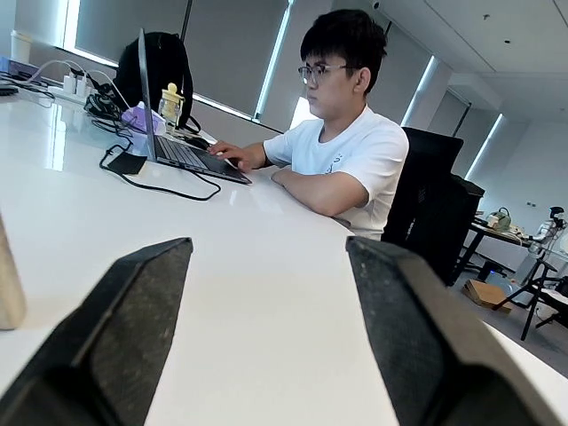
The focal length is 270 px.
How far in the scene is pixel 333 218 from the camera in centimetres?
73.2

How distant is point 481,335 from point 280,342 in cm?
16.5

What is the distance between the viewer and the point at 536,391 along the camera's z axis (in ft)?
0.141

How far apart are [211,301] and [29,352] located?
0.362 ft

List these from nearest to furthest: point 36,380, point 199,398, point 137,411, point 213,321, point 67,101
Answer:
1. point 36,380
2. point 137,411
3. point 199,398
4. point 213,321
5. point 67,101

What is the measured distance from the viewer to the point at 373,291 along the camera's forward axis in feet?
0.262

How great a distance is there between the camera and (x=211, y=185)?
0.569 meters

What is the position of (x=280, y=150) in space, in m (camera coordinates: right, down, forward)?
(0.016, -0.282, 0.973)

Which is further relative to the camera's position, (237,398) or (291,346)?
(291,346)

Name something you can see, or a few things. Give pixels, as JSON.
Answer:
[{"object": "laptop", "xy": [178, 146]}]

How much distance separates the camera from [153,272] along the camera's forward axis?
73 mm

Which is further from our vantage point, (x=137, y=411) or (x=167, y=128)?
(x=167, y=128)

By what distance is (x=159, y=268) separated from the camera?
76mm

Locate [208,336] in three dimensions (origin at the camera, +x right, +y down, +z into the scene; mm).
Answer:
(-46, 73, 181)

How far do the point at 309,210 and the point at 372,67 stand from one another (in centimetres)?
42.1

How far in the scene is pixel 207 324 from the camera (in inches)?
7.54

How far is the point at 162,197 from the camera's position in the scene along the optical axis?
15.67 inches

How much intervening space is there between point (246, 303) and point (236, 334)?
0.040 metres
